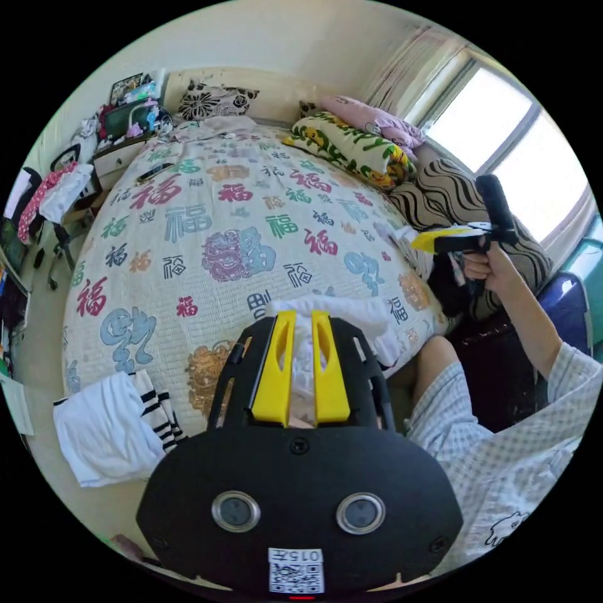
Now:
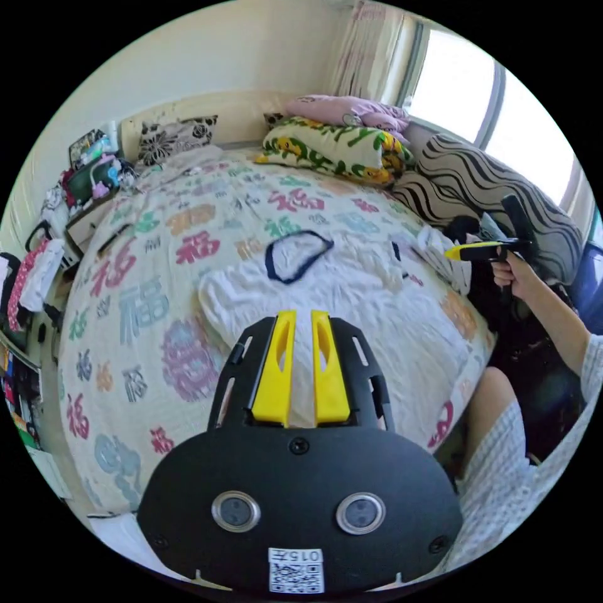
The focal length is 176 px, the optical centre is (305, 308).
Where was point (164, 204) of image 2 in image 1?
[203, 156]
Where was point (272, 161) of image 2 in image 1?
[297, 145]
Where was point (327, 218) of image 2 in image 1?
[331, 199]
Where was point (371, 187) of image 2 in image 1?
[373, 187]
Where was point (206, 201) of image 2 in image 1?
[241, 163]
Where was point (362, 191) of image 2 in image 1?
[364, 188]
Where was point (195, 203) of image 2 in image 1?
[232, 162]
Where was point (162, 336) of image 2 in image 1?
[204, 240]
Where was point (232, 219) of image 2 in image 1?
[262, 181]
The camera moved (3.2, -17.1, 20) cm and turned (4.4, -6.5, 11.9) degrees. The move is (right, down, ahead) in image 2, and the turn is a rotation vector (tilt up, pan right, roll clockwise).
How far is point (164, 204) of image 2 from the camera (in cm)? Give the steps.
Same point in image 1: (203, 156)
Lens distortion: too large to triangulate
Depth by eye ≈ 61.7 cm
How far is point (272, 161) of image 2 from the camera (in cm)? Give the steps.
Same point in image 1: (297, 145)
Lens distortion: too large to triangulate
Depth by eye ≈ 95.1 cm
